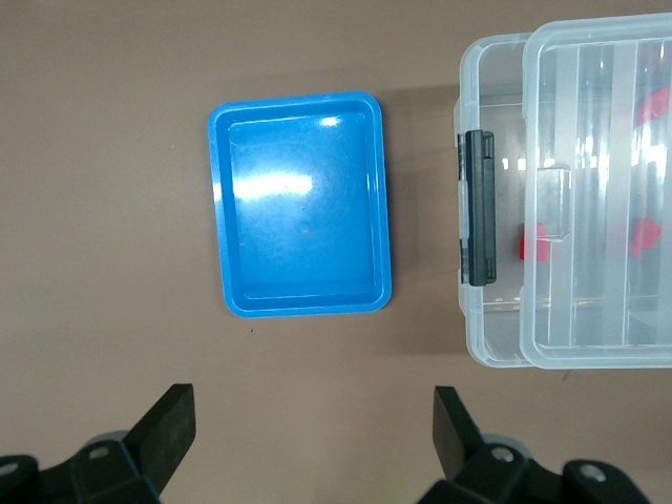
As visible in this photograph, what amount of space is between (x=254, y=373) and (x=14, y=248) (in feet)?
1.506

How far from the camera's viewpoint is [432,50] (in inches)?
23.99

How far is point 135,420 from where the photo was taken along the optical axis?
2.337 ft

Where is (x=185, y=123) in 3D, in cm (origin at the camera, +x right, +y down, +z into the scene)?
(-24.4, -21.1, 64.2)

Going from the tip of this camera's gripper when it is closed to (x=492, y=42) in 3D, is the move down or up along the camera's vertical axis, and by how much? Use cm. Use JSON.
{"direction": "up", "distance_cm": 29.6}

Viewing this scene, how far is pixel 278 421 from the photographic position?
699 mm

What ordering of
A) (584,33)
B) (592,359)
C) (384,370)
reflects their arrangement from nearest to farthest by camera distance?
(584,33), (592,359), (384,370)

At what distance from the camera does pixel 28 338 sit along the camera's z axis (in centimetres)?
70.3

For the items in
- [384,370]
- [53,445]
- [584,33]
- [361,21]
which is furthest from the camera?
[53,445]

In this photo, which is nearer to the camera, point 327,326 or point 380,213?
point 380,213

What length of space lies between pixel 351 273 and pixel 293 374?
0.652ft

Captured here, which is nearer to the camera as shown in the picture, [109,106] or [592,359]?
[592,359]

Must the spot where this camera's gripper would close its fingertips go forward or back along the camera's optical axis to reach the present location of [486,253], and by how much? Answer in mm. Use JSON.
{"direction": "forward", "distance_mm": 311}

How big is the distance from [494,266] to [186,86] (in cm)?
52.9

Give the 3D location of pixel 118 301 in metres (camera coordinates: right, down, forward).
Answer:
(-0.375, 0.077, 0.686)

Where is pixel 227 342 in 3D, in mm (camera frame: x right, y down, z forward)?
(-189, 146, 685)

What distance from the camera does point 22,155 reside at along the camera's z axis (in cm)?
66.2

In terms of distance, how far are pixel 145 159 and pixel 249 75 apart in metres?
0.215

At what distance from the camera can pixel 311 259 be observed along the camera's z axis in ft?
2.164

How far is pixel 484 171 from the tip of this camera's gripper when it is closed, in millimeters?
381

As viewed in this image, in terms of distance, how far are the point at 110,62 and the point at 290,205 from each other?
1.185ft

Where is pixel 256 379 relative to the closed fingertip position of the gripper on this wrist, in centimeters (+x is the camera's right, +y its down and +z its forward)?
(-13.0, 14.7, 52.7)

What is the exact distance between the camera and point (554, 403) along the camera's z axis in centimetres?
66.9

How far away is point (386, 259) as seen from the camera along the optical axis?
2.052 feet

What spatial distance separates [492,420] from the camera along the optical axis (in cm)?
67.8

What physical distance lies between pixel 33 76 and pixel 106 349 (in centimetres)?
46.0
